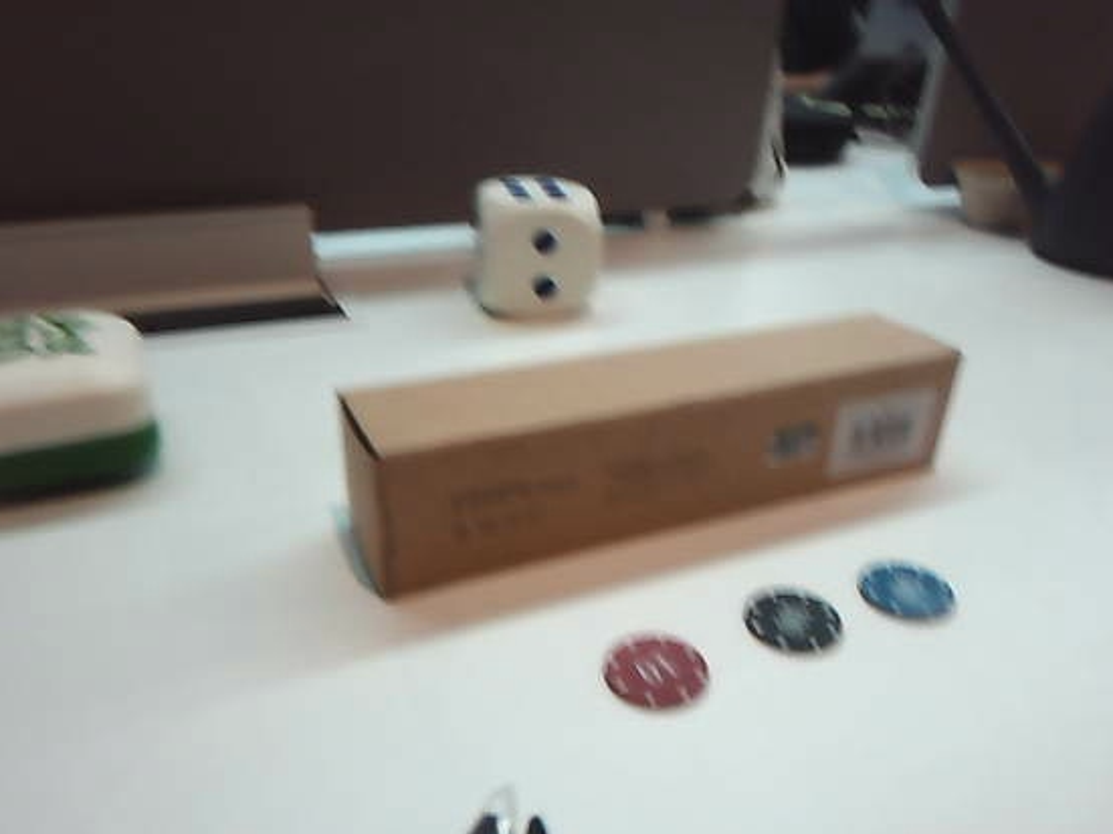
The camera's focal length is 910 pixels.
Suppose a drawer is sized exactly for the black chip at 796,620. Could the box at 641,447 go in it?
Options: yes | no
no
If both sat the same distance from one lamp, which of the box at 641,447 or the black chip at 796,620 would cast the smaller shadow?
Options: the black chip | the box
the black chip
